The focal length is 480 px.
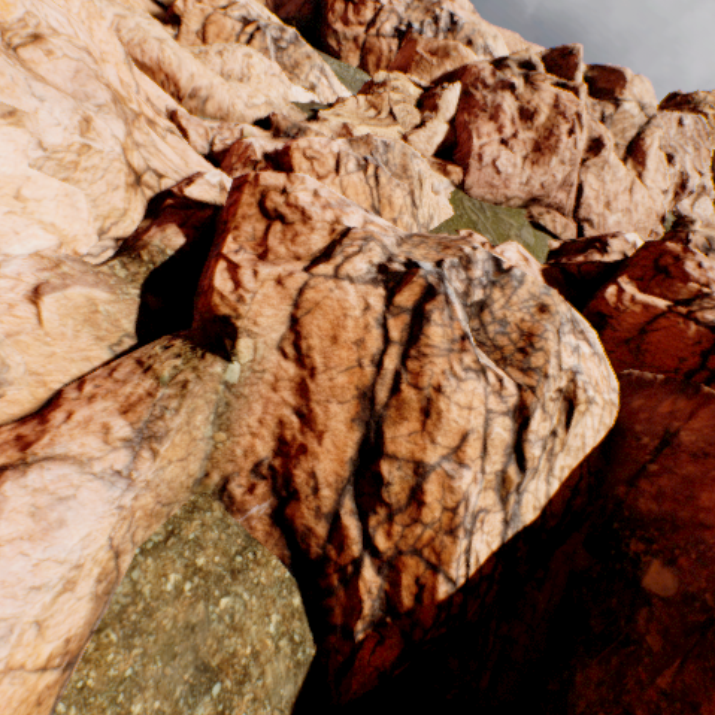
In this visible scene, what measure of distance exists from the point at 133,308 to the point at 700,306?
1786cm

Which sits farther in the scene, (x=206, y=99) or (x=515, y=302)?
(x=206, y=99)

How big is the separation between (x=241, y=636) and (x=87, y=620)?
8.79ft

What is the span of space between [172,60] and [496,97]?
14.7m

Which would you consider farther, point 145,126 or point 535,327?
point 145,126

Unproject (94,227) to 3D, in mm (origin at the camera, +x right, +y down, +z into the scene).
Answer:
(-6671, -3334, 12412)

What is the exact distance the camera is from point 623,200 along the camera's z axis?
24144 millimetres

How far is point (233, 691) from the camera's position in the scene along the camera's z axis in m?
8.78

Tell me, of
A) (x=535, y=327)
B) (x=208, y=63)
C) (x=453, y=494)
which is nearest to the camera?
(x=453, y=494)

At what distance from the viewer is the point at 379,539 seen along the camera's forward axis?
9.93 metres

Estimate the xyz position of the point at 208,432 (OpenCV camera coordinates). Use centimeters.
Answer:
(-312, 156, 1029)

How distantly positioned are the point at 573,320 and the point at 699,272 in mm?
8713

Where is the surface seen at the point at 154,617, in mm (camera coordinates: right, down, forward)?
(-3550, 4558, 8753)

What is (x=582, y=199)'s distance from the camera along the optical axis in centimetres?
2317

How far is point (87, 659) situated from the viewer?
800 centimetres

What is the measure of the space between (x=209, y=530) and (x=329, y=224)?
24.5 feet

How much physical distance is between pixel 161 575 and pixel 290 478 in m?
2.88

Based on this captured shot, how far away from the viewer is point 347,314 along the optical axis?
10.7 metres

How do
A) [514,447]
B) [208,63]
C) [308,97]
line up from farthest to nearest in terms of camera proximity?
1. [308,97]
2. [208,63]
3. [514,447]

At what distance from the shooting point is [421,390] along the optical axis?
33.7ft

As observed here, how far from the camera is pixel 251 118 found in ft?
66.4

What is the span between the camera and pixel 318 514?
400 inches
